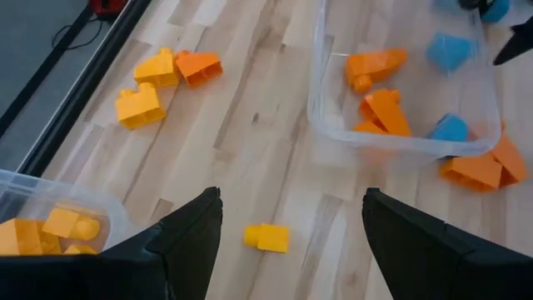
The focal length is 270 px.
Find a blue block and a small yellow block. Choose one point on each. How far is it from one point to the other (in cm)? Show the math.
Blue block: pixel (450, 130), depth ≈ 38.0 cm
Small yellow block: pixel (265, 236), depth ≈ 34.0 cm
Gap in the image plane ≈ 29.7 cm
Depth gap = 38.0 - 34.0 = 4.0 cm
Distance = sqrt(gap in the image plane^2 + depth gap^2) = sqrt(29.7^2 + 4.0^2) = 30.0 cm
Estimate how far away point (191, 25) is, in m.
0.496
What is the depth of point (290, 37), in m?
0.484
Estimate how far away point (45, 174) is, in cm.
40.0
